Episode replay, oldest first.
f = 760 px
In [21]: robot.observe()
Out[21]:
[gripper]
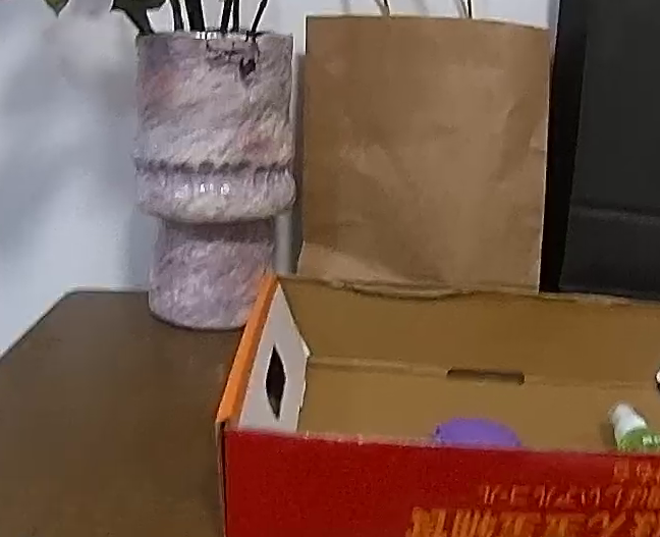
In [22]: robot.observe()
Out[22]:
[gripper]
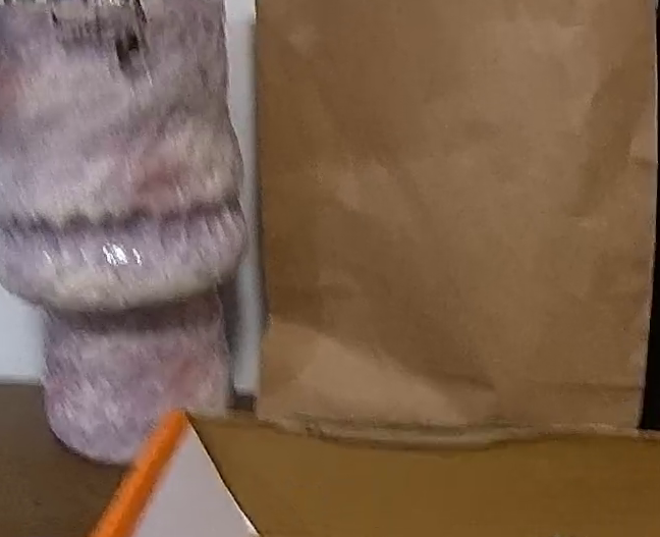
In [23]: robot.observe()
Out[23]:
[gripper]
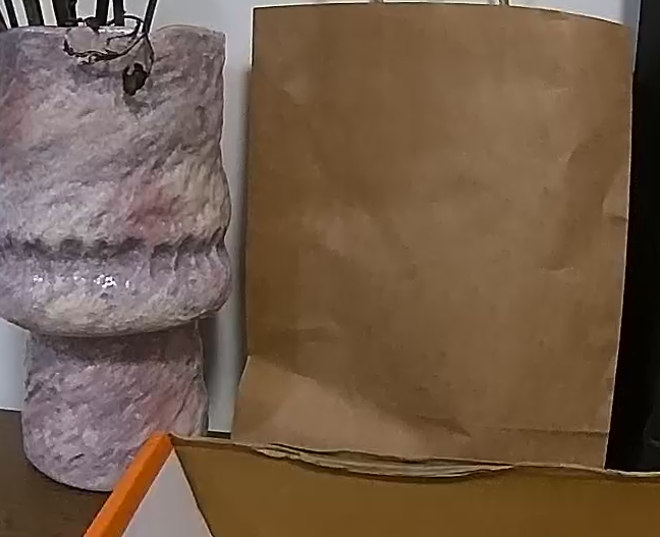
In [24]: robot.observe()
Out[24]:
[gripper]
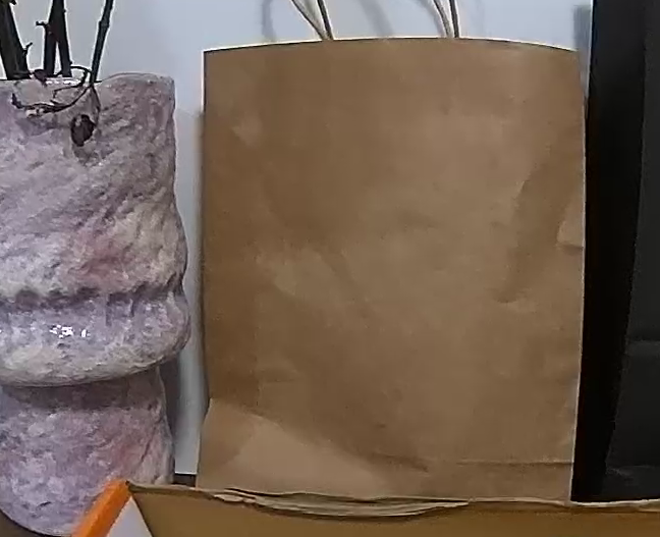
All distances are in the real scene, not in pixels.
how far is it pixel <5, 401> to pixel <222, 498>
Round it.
0.15 metres
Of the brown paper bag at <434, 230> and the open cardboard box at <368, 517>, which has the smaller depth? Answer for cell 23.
The open cardboard box
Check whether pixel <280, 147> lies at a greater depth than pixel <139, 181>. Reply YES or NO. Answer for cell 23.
YES
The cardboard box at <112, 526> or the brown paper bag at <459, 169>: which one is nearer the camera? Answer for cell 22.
The cardboard box
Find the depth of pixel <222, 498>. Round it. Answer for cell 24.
0.30 metres
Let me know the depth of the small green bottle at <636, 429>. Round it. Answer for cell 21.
0.43 metres
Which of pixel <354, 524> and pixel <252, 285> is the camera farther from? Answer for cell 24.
Pixel <252, 285>
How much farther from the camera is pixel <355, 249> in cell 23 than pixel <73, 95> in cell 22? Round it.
0.08 metres
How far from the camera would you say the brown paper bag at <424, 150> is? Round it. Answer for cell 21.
0.61 metres
